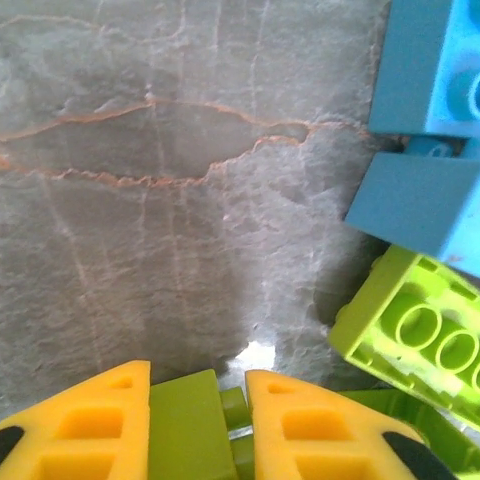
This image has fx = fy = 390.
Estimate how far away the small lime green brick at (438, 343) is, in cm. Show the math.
Physical size ≈ 3.2 cm
Opposite edges: (412, 394), (470, 285)
Size in pixels = √((470 − 412)² + (394 − 285)²) = 123 px
Distance = focal length × physical size ÷ size in pixels = 390 × 3.2 ÷ 123 = 10.1 cm
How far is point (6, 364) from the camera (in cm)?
9.1
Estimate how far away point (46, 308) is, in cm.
9.0
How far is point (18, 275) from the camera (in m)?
0.086
